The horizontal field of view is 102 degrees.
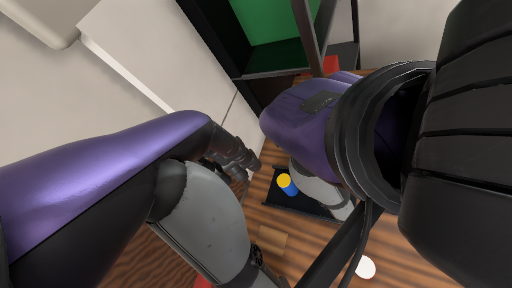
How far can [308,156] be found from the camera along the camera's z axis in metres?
0.170

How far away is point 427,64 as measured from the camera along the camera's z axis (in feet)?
0.365

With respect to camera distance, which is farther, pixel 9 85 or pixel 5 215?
pixel 9 85

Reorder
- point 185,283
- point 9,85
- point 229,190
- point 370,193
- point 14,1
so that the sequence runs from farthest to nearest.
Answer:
point 185,283, point 9,85, point 14,1, point 229,190, point 370,193

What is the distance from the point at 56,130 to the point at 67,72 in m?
0.152

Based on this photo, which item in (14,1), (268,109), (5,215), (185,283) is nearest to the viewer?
(5,215)

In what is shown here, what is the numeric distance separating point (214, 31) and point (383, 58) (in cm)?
166.9

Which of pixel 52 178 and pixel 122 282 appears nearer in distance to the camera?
pixel 52 178

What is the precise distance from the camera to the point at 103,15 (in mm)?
510

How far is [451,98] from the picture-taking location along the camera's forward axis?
0.187ft

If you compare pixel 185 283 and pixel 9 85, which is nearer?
pixel 9 85

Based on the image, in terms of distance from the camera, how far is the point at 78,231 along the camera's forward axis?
73mm

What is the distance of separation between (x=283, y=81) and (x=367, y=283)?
103.7cm

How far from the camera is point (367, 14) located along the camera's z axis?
1536 millimetres

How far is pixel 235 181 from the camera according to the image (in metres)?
1.043

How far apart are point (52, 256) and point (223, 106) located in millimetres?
871

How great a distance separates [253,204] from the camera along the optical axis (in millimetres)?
1060

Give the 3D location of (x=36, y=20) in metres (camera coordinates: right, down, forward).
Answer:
(-0.439, -0.247, 0.416)

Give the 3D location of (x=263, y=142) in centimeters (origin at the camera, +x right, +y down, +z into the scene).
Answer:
(4.5, -0.9, 124.0)

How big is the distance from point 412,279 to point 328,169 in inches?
32.19

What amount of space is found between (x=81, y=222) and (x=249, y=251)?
10.7cm

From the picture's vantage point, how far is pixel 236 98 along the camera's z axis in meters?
0.987

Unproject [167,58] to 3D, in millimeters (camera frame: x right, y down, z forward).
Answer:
(-283, -273, 665)
